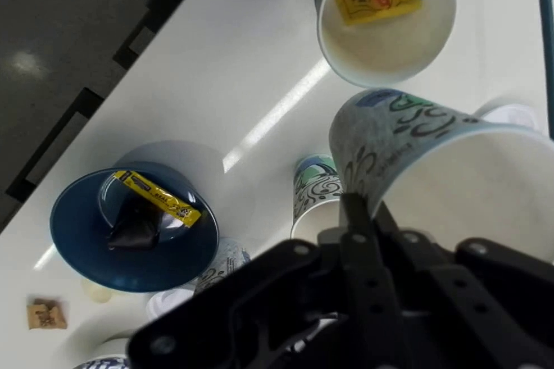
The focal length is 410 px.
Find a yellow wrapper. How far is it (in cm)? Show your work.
Position in the image: (170, 204)
Endpoints: (121, 171), (196, 221)
Apparent span = sqrt((196 - 121)^2 + (221 - 171)^2) = 90 px
Physical span ≈ 10.4 cm
Distance from the camera = focal length * physical span / apparent span = 410 * 10.4 / 90 = 47.4 cm
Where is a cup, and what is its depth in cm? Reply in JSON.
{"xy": [470, 177], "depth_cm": 19.7}
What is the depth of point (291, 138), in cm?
47.6
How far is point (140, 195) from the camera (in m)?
0.492
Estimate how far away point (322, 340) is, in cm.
8.9
